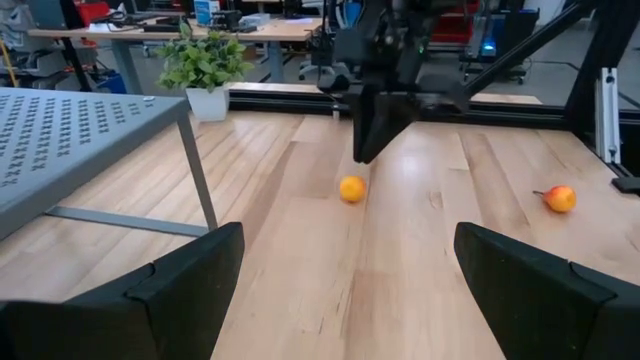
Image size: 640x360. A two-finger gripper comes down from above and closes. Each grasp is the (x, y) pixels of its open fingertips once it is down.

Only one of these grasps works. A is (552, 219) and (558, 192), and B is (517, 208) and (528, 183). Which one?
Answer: A

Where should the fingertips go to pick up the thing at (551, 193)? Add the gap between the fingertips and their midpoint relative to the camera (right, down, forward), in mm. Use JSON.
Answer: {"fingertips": [[536, 198], [578, 211]], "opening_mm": 44, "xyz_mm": [279, 26, 382]}

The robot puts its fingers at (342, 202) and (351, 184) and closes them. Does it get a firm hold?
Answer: Yes

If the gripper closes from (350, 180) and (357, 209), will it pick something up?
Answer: Yes

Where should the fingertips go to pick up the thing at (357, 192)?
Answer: [[331, 203], [369, 182]]

